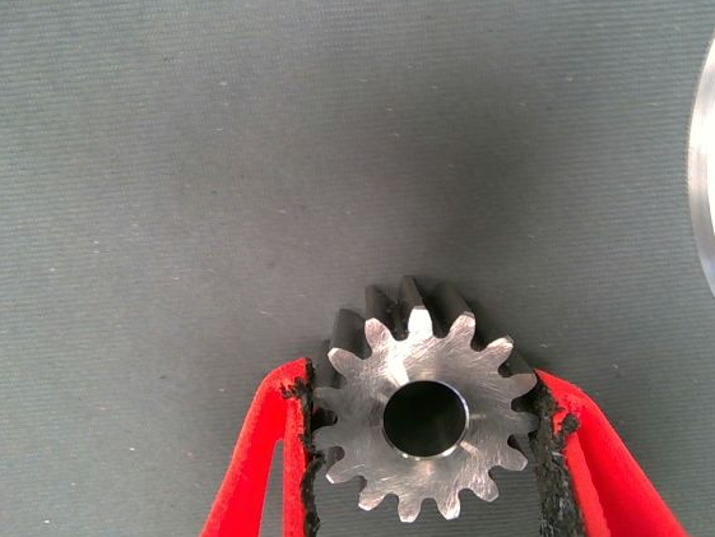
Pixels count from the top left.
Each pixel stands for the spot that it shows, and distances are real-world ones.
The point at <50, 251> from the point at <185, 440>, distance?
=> 0.050m
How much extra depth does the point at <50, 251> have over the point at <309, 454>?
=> 0.023m
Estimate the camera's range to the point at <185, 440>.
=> 0.114m
